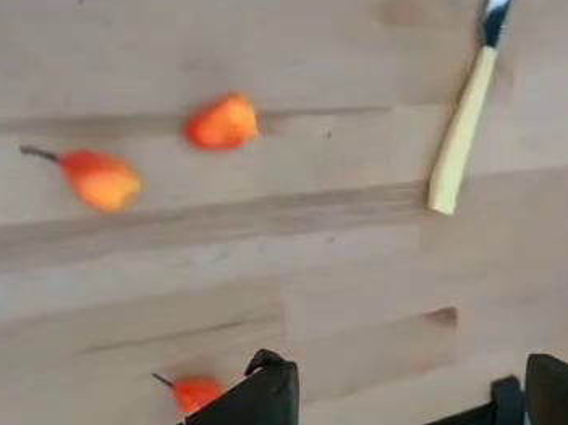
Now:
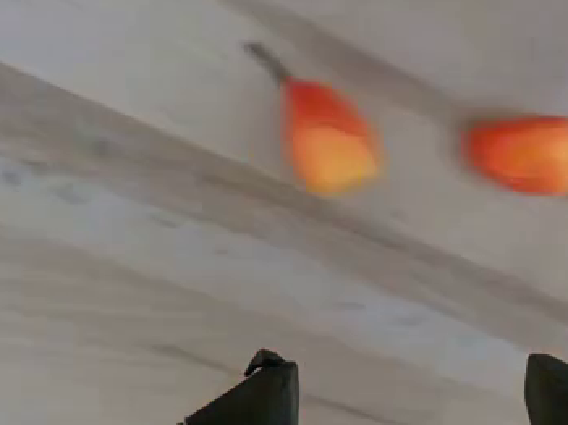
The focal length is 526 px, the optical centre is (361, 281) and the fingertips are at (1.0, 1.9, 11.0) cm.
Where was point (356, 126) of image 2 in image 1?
[114, 164]
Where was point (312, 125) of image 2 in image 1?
[86, 177]
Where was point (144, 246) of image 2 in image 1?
[36, 298]
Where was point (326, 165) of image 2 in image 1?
[109, 195]
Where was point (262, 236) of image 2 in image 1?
[101, 254]
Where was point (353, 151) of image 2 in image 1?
[119, 179]
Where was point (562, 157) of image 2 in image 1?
[237, 120]
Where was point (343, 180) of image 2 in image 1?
[125, 198]
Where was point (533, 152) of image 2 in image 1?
[221, 125]
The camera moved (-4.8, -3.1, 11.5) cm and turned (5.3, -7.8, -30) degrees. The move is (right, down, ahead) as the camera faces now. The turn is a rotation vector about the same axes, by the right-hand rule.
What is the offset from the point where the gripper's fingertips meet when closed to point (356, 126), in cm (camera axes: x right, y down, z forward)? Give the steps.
Match in image 1: (114, 164)
Lens distortion: small
Corrected for the turn = (114, 164) rotated by (-5.3, 7.8, 30) degrees = (270, 134)
Parallax in x = 270 - 356 = -86 px
Pixels from centre = 270 - 361 = -91 px
Depth = (focal length * move right - pixels from centre * move ahead) / parallax = (526 * (-4.8) - (-91) * 11.5) / (-86) = (-2524.8 - (-1046.5)) / (-86) = -1478.3 / (-86) = 17.2 cm
Right of the camera = (x - centre x) * depth / focal length = (356 - 361) * 17.2 / 526 = -0.2 cm
Down from the camera = (y - centre y) * depth / focal length = (126 - 281) * 17.2 / 526 = -5.1 cm
From the fingertips = (right, down, depth) - fingertips = (-0.2, -5.1, 17.2) - (1.0, 1.9, 11.0) = (-1.2, -7.0, 6.2) cm
Between the fingers? no
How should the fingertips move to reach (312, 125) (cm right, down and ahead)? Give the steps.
Match in image 1: (86, 177)
Lens distortion: small
Corrected for the turn = (86, 177) rotated by (-5.3, 7.8, 30) degrees = (242, 132)
Parallax in x = 242 - 312 = -70 px
Pixels from centre = 242 - 361 = -119 px
Depth = (focal length * move right - pixels from centre * move ahead) / parallax = (526 * (-4.8) - (-119) * 11.5) / (-70) = (-2524.8 - (-1368.5)) / (-70) = -1156.3 / (-70) = 16.5 cm
Right of the camera = (x - centre x) * depth / focal length = (312 - 361) * 16.5 / 526 = -1.5 cm
Down from the camera = (y - centre y) * depth / focal length = (125 - 281) * 16.5 / 526 = -4.9 cm
From the fingertips = (right, down, depth) - fingertips = (-1.5, -4.9, 16.5) - (1.0, 1.9, 11.0) = (-2.5, -6.8, 5.5) cm
Between the fingers? no
